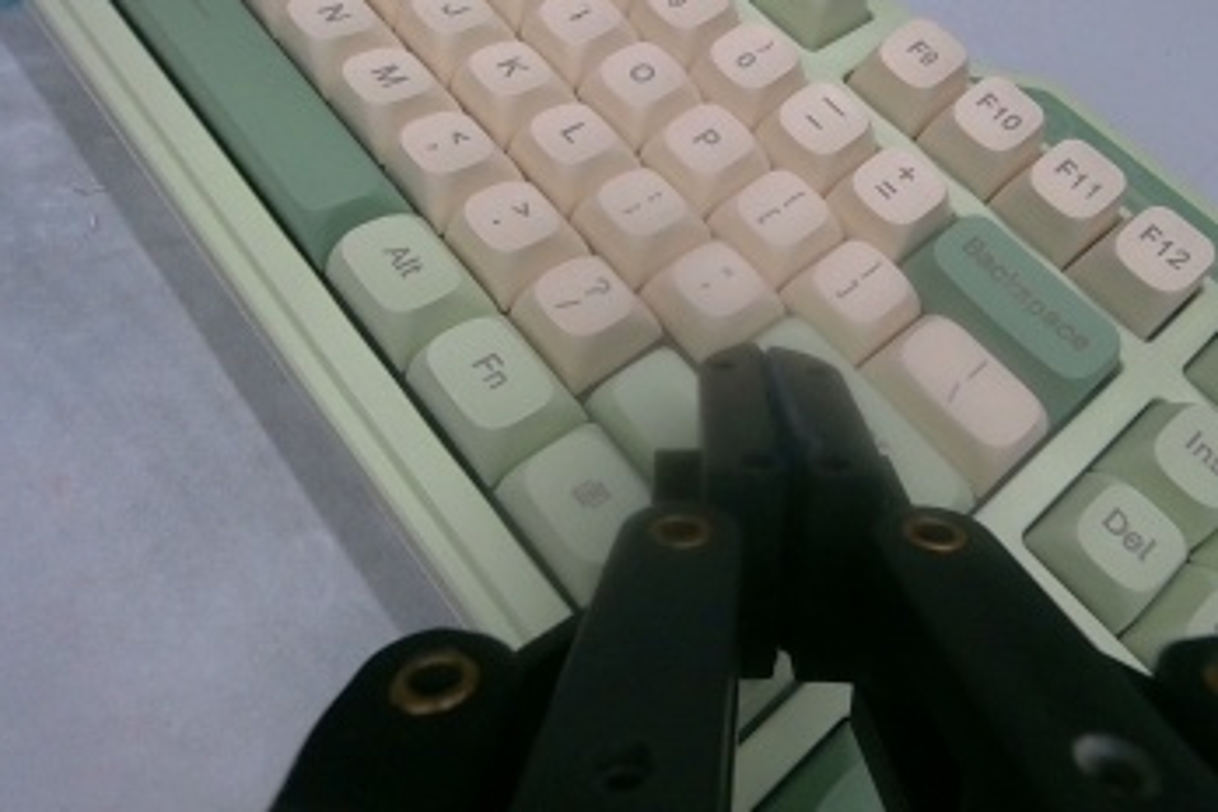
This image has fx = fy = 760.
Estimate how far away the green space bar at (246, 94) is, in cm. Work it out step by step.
Physical size ≈ 1.8 cm
Edges: (206, 125), (290, 62)
Apparent size = √((290 - 206)² + (125 - 62)²) = 105 px
Depth = focal length · physical size / apparent size = 760 · 1.8 / 105 = 13.0 cm
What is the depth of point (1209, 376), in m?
0.127
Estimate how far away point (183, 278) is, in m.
0.140
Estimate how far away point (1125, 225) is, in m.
0.131
